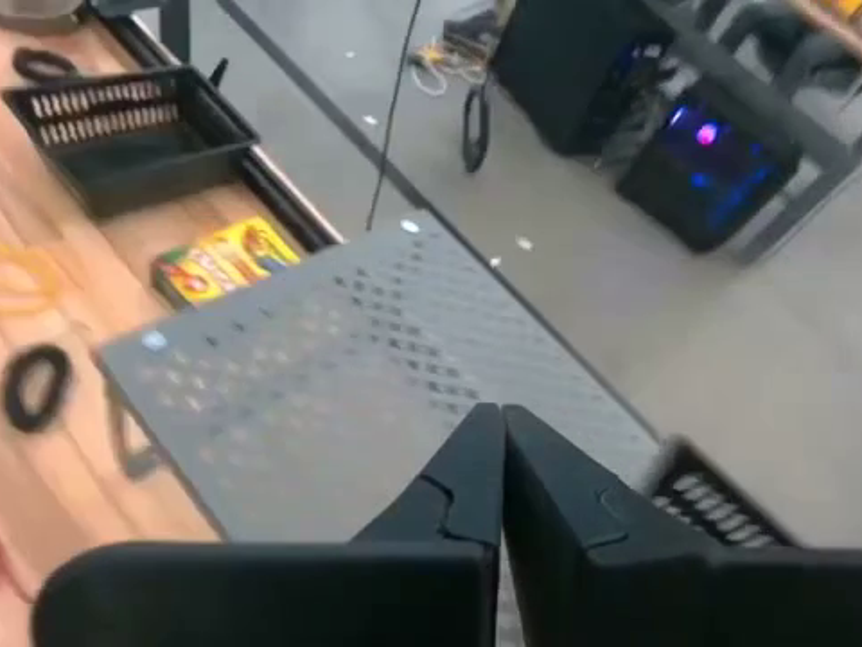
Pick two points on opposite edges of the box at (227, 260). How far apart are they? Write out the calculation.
Real size ≈ 9.9 cm
Opposite edges: (159, 289), (280, 238)
Apparent size = √((280 - 159)² + (289 - 238)²) = 131 px
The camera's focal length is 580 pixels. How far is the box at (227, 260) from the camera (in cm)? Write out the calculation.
Depth = focal length × real size / apparent size = 580 × 9.9 / 131 = 43.8 cm
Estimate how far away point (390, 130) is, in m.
2.06
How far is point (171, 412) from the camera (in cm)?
25.0
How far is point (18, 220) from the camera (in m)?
0.43
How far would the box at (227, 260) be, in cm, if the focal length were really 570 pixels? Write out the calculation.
Depth = focal length × real size / apparent size = 570 × 9.9 / 131 = 43.1 cm
